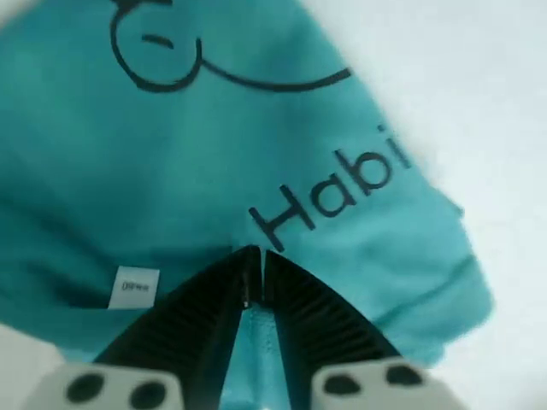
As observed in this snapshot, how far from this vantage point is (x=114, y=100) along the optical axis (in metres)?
0.132

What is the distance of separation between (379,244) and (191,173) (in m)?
0.079

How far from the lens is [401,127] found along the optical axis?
16.3cm

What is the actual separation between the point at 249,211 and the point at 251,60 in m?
0.055

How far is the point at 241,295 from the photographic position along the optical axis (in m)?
0.117

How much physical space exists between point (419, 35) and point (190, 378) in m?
0.152

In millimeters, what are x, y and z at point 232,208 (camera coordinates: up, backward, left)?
(-1, -146, 19)

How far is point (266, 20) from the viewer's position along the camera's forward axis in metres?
0.137

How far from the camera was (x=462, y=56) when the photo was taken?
0.530 feet

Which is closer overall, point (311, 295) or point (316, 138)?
point (311, 295)

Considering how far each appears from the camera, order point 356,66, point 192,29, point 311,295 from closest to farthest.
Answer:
point 311,295, point 192,29, point 356,66

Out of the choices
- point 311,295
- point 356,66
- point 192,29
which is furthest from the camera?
point 356,66

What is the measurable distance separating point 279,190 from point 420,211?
59 millimetres

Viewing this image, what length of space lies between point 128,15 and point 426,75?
0.116m

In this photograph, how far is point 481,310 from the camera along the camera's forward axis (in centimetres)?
16.8

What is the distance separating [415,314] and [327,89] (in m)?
0.099

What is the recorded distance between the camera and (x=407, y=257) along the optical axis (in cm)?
15.8

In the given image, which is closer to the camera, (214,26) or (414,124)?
(214,26)

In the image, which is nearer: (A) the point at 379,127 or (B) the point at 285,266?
(B) the point at 285,266

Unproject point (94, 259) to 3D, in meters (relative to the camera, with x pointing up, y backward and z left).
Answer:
(-0.019, -0.140, 0.068)

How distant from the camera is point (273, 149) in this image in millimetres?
144

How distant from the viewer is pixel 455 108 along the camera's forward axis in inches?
6.46

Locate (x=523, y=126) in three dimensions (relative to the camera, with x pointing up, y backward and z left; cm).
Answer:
(3.4, -16.8, -10.5)
